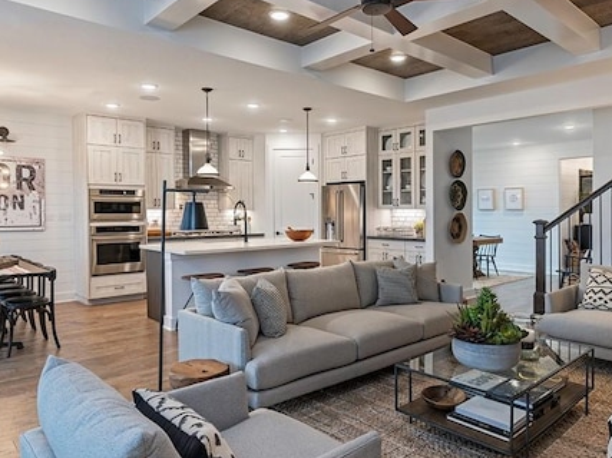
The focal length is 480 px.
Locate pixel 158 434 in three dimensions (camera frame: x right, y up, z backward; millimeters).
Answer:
(-337, -472, -1109)

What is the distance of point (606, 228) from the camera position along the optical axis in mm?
6309

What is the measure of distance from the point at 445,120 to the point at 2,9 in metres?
5.12

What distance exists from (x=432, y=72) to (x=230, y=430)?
16.9ft

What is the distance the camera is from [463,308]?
2.95 meters

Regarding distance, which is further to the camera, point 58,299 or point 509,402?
point 58,299

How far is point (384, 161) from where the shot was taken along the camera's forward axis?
810 cm

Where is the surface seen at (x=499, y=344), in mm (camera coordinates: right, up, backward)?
(1098, -653, -2685)

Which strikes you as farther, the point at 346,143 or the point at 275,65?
the point at 346,143

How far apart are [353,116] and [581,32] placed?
3.47 m

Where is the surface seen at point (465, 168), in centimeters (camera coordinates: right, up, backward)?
(238, 91, -715)

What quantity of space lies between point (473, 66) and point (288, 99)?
2.20 metres

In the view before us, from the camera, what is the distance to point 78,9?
3516 millimetres

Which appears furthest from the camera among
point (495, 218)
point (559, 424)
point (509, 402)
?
point (495, 218)

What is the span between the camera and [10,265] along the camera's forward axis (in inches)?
193

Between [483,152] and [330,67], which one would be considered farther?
[483,152]

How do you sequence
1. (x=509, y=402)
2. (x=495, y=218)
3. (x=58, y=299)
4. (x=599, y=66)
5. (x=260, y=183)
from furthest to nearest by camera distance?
1. (x=495, y=218)
2. (x=260, y=183)
3. (x=58, y=299)
4. (x=599, y=66)
5. (x=509, y=402)

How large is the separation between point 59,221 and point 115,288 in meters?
1.29

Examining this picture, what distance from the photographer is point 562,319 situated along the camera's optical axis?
392cm

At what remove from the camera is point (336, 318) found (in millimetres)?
3804

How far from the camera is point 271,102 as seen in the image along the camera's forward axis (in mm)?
6196

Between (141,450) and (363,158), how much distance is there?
724 centimetres

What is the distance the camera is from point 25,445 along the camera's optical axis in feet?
4.95
